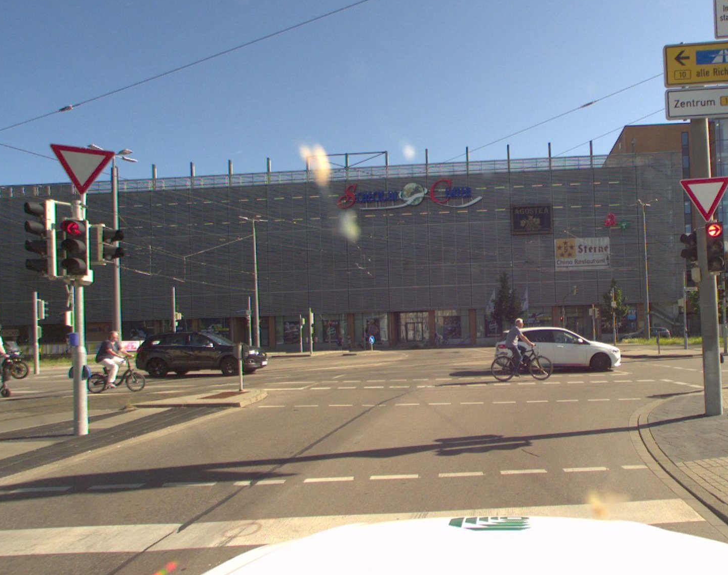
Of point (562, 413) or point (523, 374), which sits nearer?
point (562, 413)

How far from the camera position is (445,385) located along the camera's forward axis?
42.2 feet

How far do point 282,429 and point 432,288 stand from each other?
56.2 m

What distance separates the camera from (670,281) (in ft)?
185

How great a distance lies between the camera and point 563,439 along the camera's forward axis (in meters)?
6.25

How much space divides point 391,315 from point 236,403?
54692mm

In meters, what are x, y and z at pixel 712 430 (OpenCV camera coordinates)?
(4.87, 1.97, 5.89)

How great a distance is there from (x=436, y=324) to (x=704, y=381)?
171ft

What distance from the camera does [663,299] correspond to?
179 feet

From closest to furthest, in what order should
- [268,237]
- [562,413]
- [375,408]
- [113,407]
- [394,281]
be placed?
[562,413]
[375,408]
[113,407]
[394,281]
[268,237]

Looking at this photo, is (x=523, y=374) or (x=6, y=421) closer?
(x=6, y=421)

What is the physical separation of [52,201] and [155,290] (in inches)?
2733

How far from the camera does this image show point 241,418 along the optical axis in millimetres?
9274

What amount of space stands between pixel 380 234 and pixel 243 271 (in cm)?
1889

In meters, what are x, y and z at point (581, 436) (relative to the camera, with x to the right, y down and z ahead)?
(3.12, 2.11, 6.46)

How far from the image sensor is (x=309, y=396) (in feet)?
39.4

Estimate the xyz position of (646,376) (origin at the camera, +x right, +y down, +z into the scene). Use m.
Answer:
(8.34, 2.58, 13.01)

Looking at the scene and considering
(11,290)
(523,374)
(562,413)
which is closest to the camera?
(562,413)

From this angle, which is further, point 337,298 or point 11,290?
point 11,290

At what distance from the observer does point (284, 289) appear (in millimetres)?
69393

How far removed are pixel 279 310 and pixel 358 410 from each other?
60377 millimetres

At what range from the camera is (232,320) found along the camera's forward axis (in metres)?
71.3

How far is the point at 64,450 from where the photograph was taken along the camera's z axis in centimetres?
742
